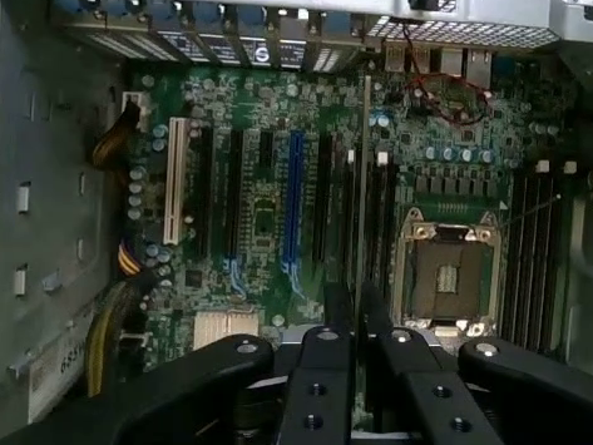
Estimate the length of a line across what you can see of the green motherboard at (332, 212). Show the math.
Real size ≈ 27.1 cm
Endpoints: (128, 215), (508, 210)
Apparent size = √((508 − 128)² + (215 − 210)²) = 380 px
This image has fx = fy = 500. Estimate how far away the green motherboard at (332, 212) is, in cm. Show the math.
Distance = focal length × real size / apparent size = 500 × 27.1 / 380 = 35.7 cm
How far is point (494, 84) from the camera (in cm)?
35.7
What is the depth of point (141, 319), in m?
0.347
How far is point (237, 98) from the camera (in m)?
0.347
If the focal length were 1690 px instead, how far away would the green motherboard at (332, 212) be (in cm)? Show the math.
Distance = focal length × real size / apparent size = 1690 × 27.1 / 380 = 120.5 cm
